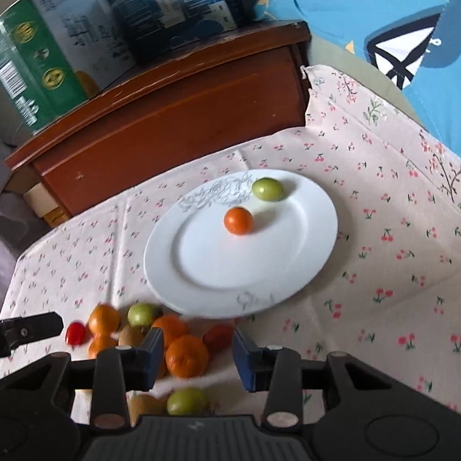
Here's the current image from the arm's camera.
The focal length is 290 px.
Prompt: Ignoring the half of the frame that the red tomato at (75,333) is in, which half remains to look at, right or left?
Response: right

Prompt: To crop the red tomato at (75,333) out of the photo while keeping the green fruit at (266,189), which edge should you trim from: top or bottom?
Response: bottom

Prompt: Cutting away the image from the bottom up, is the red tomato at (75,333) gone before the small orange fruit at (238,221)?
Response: yes

